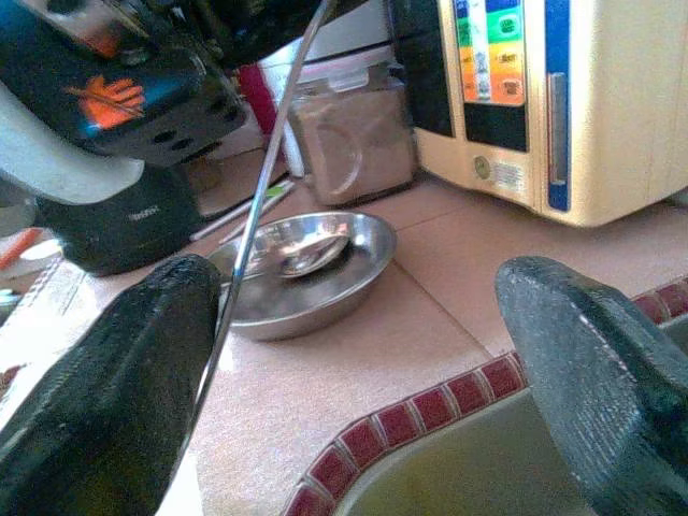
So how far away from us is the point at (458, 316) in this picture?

~27 cm

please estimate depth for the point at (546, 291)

~8 cm

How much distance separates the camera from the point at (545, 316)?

~8 cm

